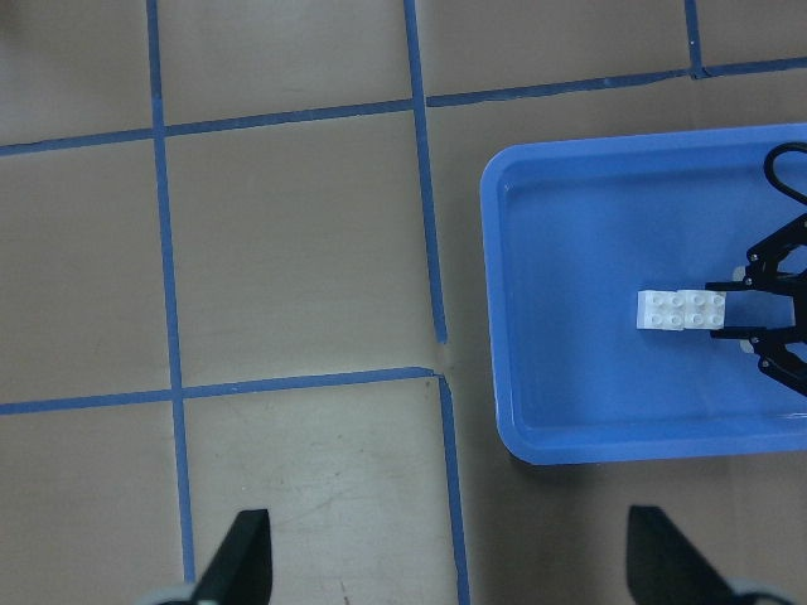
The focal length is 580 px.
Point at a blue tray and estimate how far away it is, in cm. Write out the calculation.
Position in the image: (595, 221)
Opposite edges: (642, 136), (661, 458)
Apparent span = sqrt((661 - 642)**2 + (458 - 136)**2) = 323 px
Real span ~ 26.5 cm
Distance = focal length * real span / apparent span = 580 * 26.5 / 323 = 47.6 cm
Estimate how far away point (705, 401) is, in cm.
50.0
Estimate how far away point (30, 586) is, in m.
0.525
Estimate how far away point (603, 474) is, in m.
0.502
